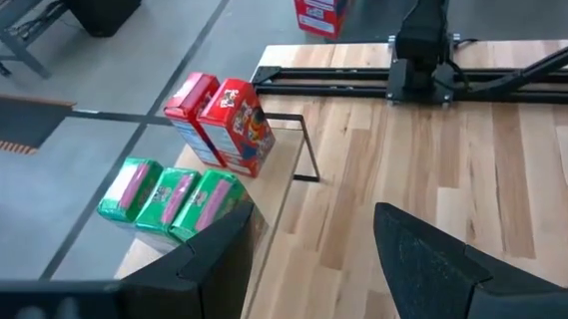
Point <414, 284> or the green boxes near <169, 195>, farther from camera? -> The green boxes near <169, 195>
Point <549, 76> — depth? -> Approx. 2.0 ft
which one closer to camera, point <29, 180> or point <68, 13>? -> Point <29, 180>
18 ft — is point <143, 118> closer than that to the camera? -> Yes
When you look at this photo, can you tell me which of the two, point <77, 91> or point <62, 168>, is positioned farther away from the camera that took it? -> Point <77, 91>
